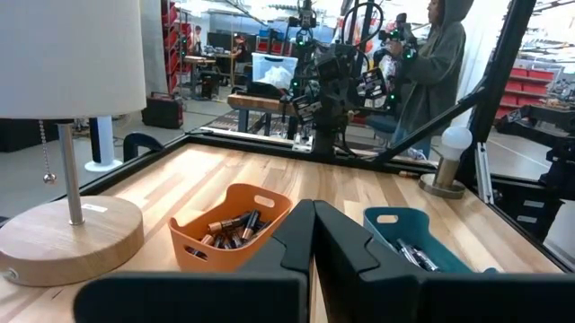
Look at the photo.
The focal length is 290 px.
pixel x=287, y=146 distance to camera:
0.814 meters
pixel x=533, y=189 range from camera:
0.711 meters
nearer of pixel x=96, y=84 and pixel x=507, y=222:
Pixel x=96, y=84
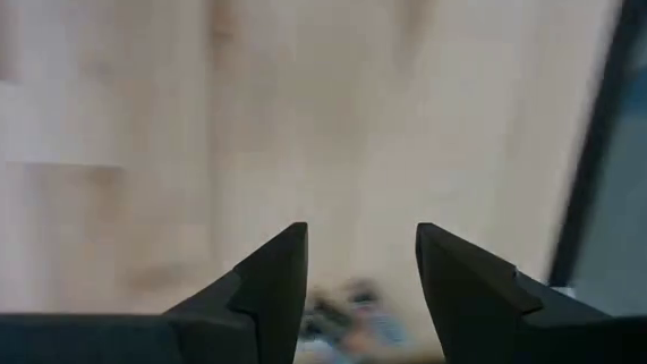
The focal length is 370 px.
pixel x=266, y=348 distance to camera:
0.064 meters
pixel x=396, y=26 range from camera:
0.195 meters
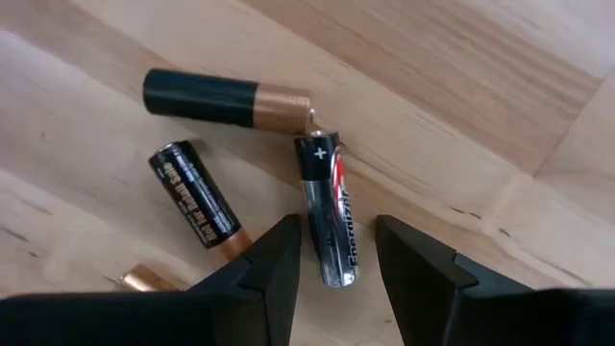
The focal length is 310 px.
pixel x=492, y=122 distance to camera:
0.108 meters
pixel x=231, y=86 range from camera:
0.094 meters
